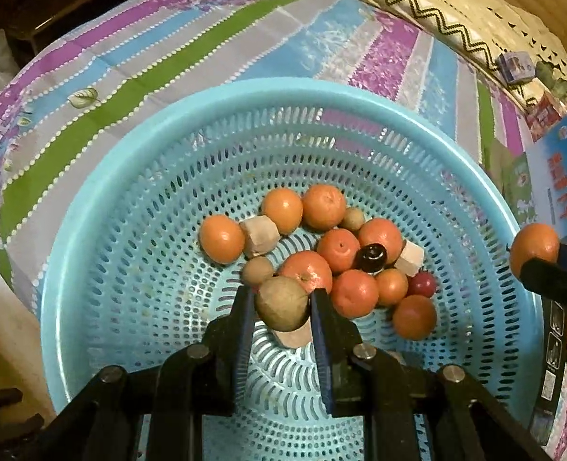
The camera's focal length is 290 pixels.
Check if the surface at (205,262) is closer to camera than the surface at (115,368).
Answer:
Nope.
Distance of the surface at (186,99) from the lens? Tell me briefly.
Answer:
Close to 178 millimetres.
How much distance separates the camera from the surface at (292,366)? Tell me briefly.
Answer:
Estimated at 224 millimetres.
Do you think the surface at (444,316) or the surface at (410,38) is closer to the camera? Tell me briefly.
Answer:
The surface at (444,316).
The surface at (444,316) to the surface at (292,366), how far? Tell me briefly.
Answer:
About 157 millimetres.
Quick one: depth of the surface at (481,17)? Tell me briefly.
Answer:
Somewhere near 570 millimetres.
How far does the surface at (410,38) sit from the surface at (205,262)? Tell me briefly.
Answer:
Best guess: 603 millimetres.
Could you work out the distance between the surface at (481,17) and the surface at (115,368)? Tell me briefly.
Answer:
About 1085 millimetres apart.
